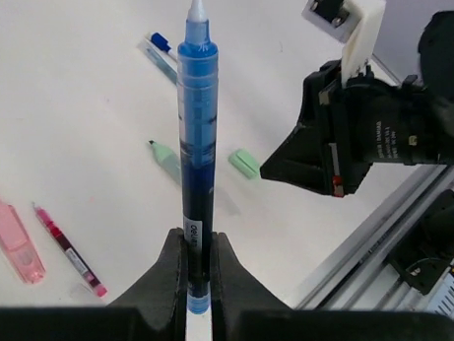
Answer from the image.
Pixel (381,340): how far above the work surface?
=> 372 millimeters.
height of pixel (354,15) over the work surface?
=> 269 millimeters.
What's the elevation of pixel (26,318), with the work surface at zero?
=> 364 millimeters.
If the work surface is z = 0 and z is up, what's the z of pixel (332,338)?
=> 370 millimeters.
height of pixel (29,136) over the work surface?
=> 0 millimeters.
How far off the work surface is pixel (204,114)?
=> 331 millimeters.
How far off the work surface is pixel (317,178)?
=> 164 millimeters.
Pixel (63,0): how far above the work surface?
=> 0 millimeters.
